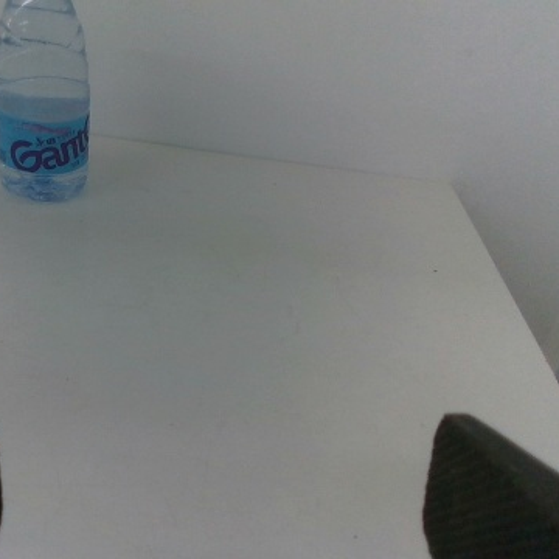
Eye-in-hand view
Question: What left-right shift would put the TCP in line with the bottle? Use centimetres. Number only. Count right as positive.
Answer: -9.7

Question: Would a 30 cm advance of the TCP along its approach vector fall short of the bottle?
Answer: Yep

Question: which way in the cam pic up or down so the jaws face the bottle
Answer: up

